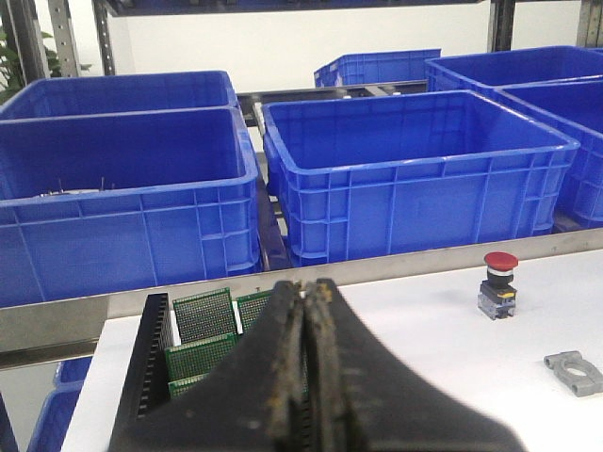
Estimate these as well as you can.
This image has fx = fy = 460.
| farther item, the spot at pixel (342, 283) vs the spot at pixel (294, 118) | The spot at pixel (294, 118). |
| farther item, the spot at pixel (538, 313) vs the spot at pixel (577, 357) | The spot at pixel (538, 313). |
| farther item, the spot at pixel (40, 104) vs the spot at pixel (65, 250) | The spot at pixel (40, 104). |
